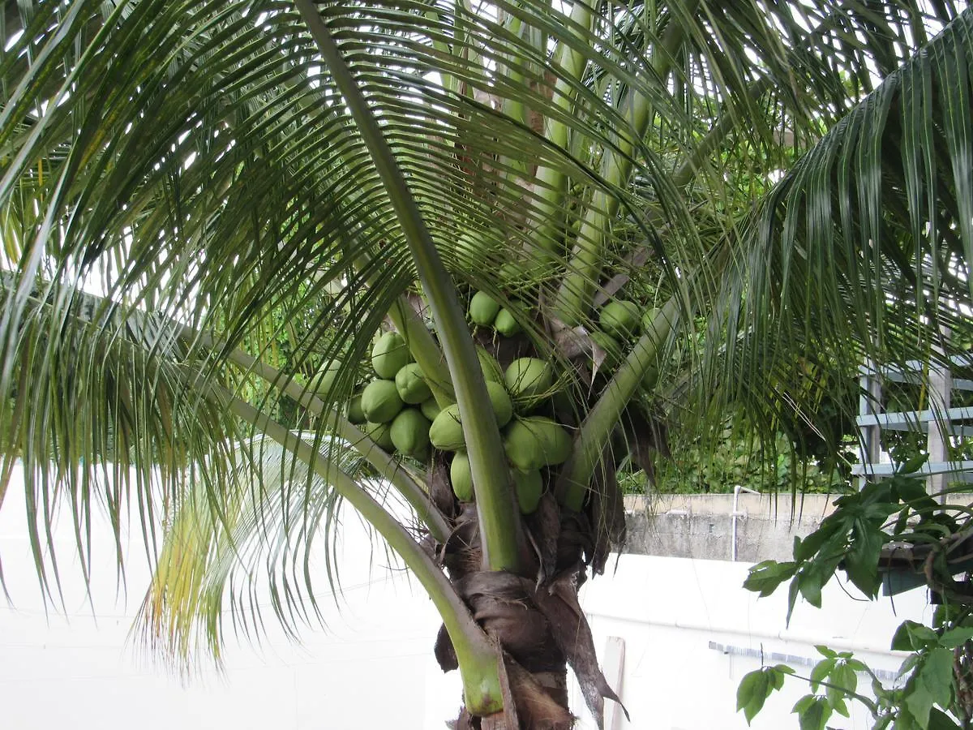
### Please work out how wide the cluster of green coconuts is. Roughly is fine.
0.9 metres

### Is the green coconut located at <536, 443>'s width bigger than 0.2 metres?
no

### I want to know how far the cluster of green coconuts is from the camera. Roughly is fine.
4.5 metres

